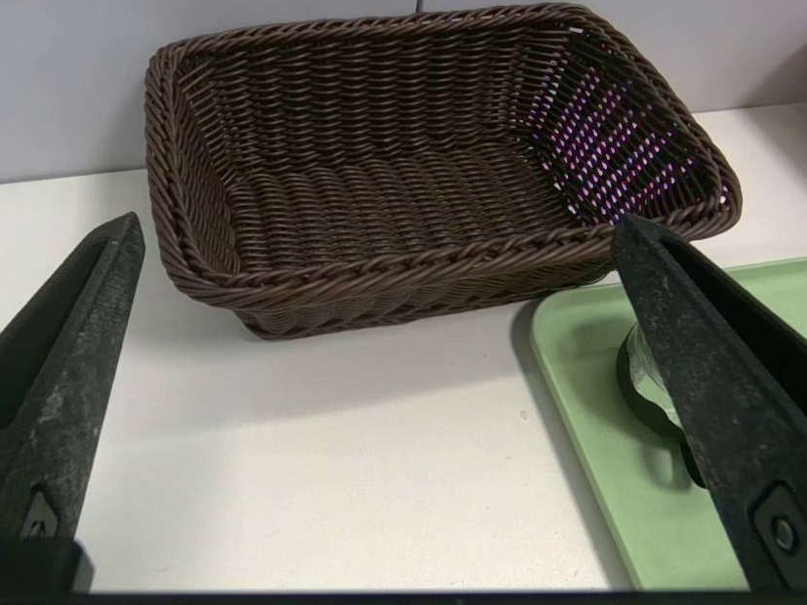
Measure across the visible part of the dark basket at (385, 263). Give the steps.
Real span ≈ 30.1 cm
Edge pixels: (150, 199), (698, 123)
Span in pixels = √((698 - 150)² + (199 - 123)²) = 553 px
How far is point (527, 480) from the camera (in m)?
0.32
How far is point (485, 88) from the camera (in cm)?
44.1
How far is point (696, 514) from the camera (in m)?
0.31
